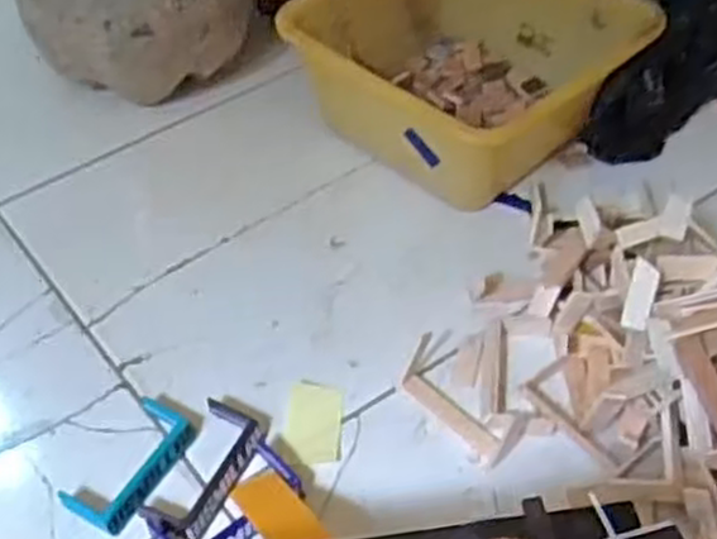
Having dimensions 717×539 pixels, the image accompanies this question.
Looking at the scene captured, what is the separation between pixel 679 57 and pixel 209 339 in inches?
20.08

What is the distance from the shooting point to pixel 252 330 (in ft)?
2.590

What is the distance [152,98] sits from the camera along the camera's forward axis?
0.945m

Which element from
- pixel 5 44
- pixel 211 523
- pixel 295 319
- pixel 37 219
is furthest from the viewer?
pixel 5 44

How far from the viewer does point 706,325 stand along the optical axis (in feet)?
2.009

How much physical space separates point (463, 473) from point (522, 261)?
216 millimetres

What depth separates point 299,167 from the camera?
0.924 metres

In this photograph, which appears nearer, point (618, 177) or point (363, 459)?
point (363, 459)

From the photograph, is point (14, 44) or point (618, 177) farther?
point (14, 44)

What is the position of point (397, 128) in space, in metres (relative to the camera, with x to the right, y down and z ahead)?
(0.033, -0.118, 0.845)

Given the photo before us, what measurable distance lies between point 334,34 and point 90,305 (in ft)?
1.132

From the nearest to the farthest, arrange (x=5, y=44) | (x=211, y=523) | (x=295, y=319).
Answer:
(x=211, y=523) → (x=295, y=319) → (x=5, y=44)

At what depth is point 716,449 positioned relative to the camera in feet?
2.148

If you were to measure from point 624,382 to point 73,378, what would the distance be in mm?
431

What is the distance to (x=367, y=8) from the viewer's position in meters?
0.939

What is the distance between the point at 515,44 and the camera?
3.262 ft

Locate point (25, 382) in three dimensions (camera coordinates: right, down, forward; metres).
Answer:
(-0.270, 0.093, 0.762)

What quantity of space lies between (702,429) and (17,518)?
49.7 cm

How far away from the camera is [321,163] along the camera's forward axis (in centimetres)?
92.9

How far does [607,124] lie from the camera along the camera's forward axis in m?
0.914

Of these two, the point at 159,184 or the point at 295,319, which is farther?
the point at 159,184

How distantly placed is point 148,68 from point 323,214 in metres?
0.217

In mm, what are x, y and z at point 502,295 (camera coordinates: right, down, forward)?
(122, 24, 814)
